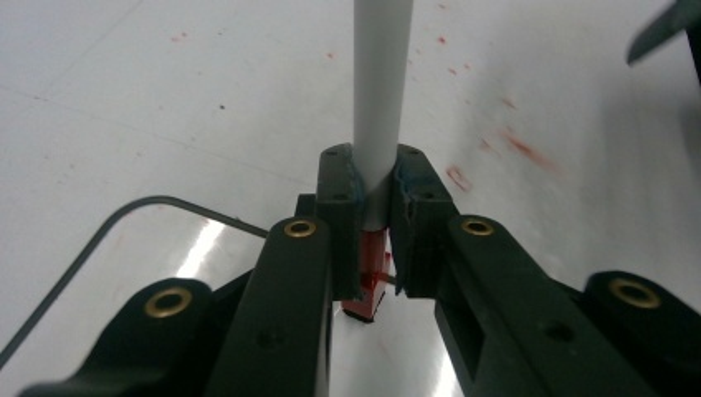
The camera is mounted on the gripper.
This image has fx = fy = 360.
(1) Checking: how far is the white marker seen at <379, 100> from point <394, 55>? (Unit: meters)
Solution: 0.010 m
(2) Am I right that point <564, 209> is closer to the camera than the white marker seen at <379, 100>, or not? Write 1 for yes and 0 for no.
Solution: 0
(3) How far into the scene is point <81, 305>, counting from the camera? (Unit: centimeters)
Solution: 12.0 cm
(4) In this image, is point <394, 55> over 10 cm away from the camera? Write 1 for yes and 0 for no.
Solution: 0
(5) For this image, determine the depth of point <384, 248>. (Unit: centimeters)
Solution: 10.7 cm
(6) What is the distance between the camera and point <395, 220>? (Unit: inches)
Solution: 3.7 in
